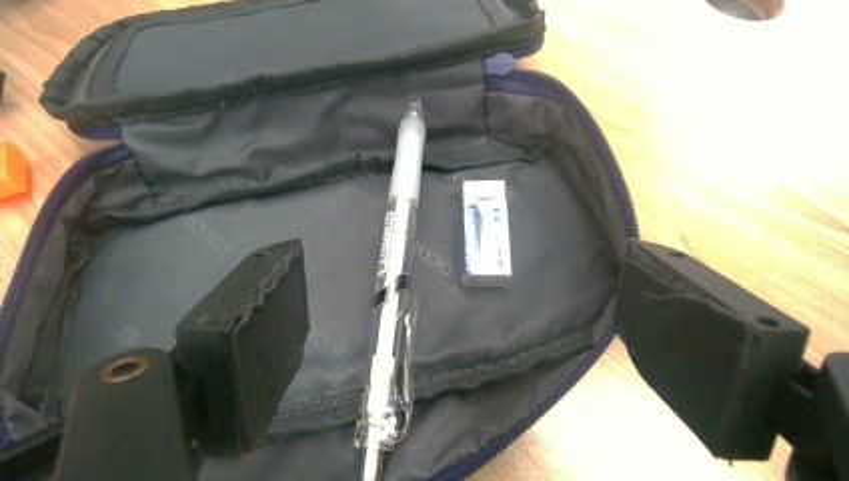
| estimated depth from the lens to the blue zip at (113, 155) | 17 centimeters. |
